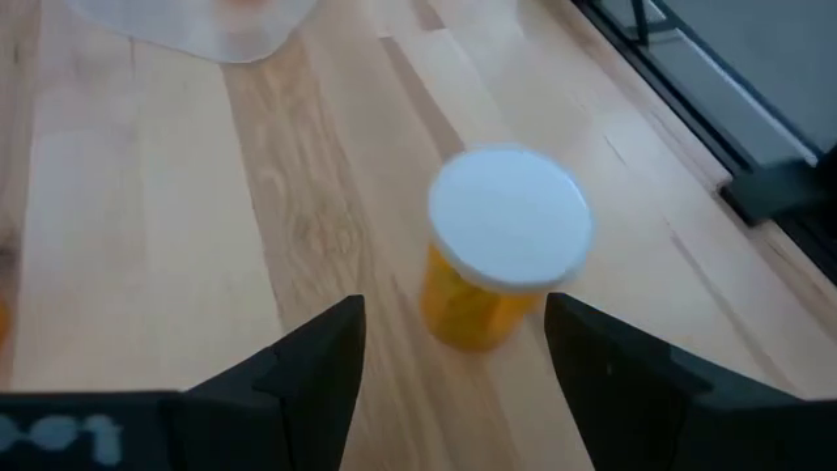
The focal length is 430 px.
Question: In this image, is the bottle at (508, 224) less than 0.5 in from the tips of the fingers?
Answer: no

